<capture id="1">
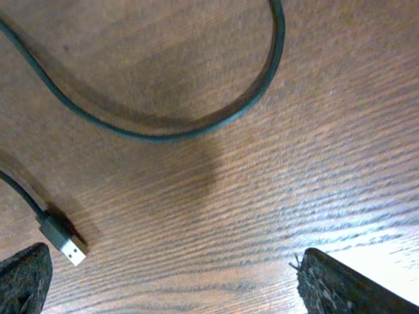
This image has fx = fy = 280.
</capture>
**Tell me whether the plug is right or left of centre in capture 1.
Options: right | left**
left

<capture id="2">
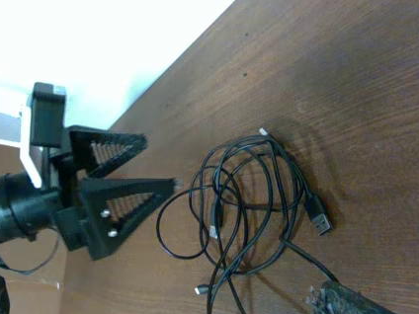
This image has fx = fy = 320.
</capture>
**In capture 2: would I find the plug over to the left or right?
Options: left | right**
right

